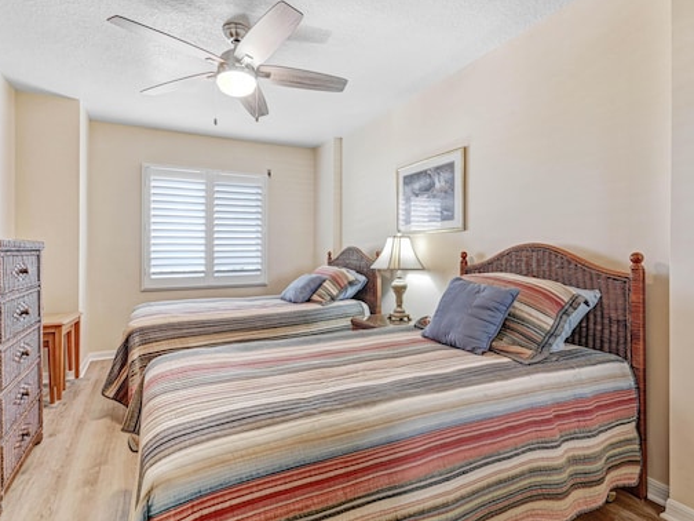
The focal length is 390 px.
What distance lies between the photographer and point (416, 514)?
1.19 metres

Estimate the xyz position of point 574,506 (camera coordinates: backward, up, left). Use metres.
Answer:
(-1.58, -0.97, -0.89)

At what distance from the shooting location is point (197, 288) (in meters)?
4.49

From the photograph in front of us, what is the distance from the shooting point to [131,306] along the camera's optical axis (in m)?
4.19

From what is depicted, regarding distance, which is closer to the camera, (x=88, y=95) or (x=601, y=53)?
(x=601, y=53)

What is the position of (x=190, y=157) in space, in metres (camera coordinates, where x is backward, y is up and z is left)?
(-4.44, 1.20, 1.85)

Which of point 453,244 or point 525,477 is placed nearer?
point 525,477

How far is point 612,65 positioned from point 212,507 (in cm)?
263

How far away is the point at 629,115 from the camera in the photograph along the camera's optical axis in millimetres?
2045

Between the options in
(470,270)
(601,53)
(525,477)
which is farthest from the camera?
(470,270)

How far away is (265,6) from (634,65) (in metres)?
1.94

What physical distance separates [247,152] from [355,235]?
1770mm

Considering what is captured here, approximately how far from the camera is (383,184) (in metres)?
3.86

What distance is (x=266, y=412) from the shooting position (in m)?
1.16

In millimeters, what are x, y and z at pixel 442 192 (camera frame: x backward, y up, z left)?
(-3131, 538, -745)

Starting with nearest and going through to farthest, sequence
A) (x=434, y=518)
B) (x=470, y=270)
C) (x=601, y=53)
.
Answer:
(x=434, y=518), (x=601, y=53), (x=470, y=270)

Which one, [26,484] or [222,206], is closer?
[26,484]

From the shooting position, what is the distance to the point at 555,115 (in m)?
2.37

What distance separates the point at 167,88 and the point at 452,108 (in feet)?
6.86

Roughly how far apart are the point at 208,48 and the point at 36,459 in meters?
2.74

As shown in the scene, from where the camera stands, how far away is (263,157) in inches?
192

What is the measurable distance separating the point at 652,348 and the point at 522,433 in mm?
939

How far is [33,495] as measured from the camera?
5.71 ft
